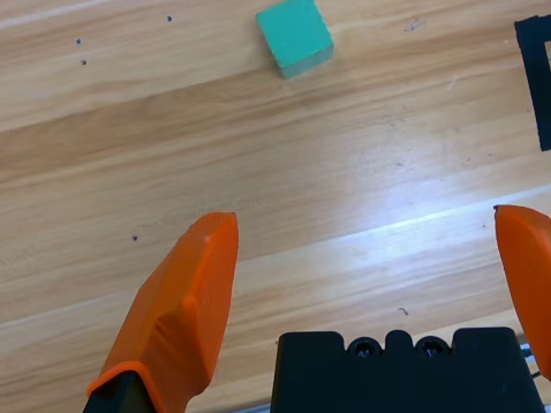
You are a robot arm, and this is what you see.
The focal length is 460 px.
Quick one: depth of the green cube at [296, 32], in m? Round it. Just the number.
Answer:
0.30
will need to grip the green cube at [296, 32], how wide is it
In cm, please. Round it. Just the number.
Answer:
4
